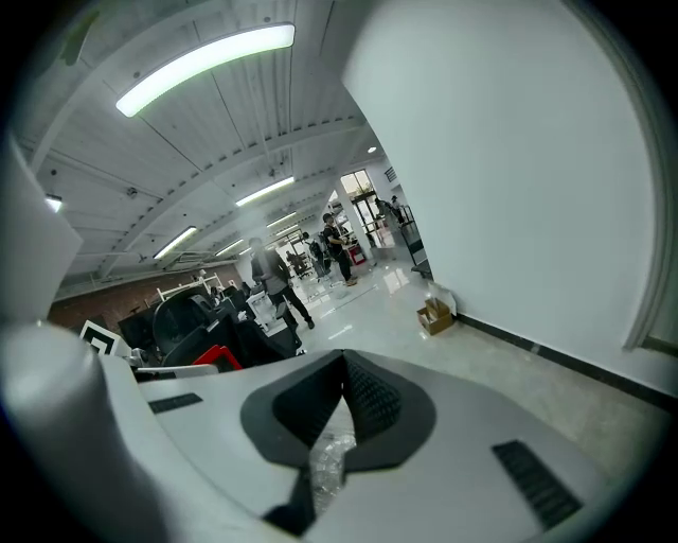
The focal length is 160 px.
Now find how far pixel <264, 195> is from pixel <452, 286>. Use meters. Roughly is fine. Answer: 4.5
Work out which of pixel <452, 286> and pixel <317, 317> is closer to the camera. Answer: pixel <452, 286>
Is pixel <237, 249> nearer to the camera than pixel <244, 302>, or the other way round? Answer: pixel <244, 302>
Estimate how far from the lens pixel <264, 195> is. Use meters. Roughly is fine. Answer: 3.7
